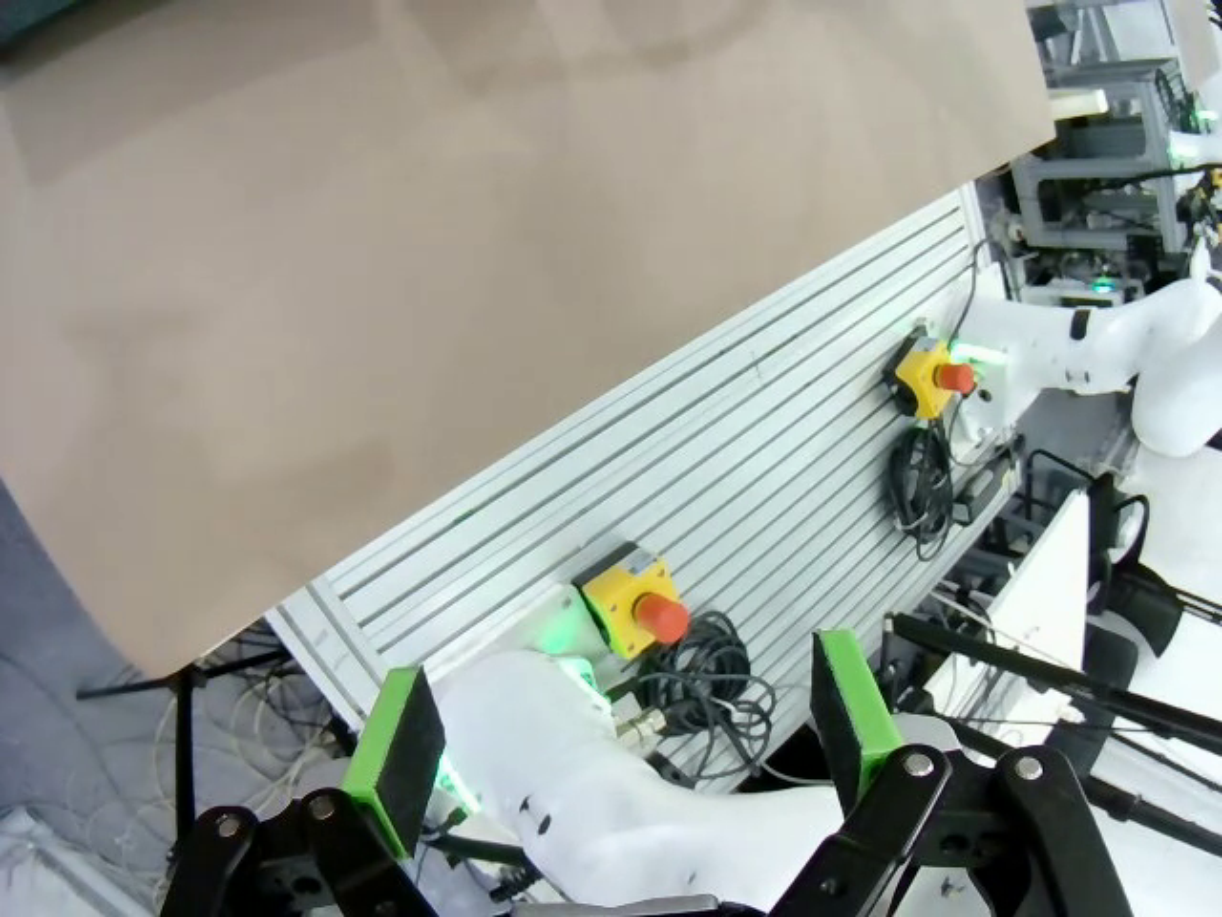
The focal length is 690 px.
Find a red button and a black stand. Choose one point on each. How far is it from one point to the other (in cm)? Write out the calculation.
Red button: pixel (663, 616), depth: about 59.2 cm
Black stand: pixel (184, 774), depth: about 57.5 cm
Offset across the image: about 52.9 cm
Depth offset = 59.2 - 57.5 = 1.7 cm
Distance = sqrt(offset across the image^2 + depth offset^2) = sqrt(52.9^2 + 1.7^2) = 52.9 cm
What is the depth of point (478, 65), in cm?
36.7
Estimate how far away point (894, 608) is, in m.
0.96
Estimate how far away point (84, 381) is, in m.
0.29
